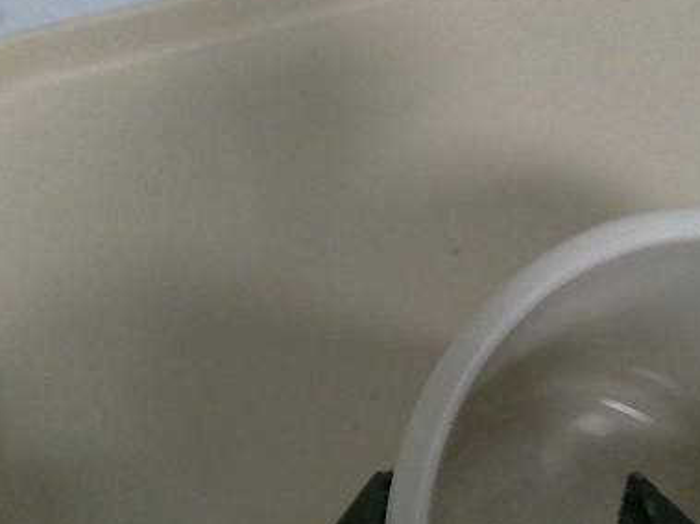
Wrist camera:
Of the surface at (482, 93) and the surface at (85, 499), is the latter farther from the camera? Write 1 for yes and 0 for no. 0
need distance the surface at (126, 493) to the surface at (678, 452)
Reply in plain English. About 0.123 m, straight-line.
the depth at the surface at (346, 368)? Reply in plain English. Estimated at 0.177 m.
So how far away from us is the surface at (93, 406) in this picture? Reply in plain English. Roughly 0.173 m.
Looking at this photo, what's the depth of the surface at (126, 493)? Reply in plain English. I'd say 0.166 m.
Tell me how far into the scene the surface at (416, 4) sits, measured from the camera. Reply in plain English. Around 0.218 m.
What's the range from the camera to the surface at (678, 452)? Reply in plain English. About 0.152 m.
